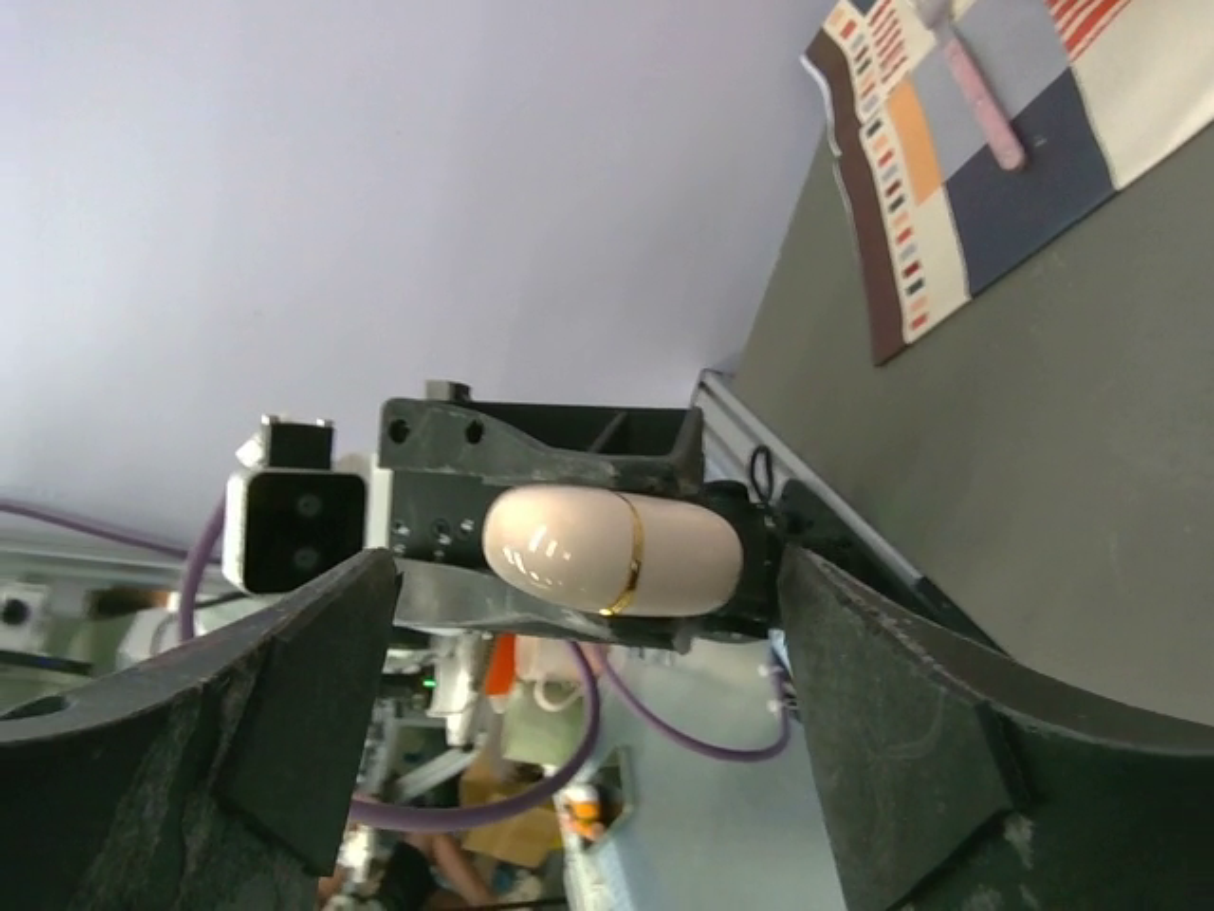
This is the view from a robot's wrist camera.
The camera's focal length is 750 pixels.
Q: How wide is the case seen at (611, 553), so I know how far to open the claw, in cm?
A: About 2.2 cm, judging by the image.
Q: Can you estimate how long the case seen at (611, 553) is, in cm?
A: around 5.1 cm
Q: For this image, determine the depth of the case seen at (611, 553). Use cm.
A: 12.8 cm.
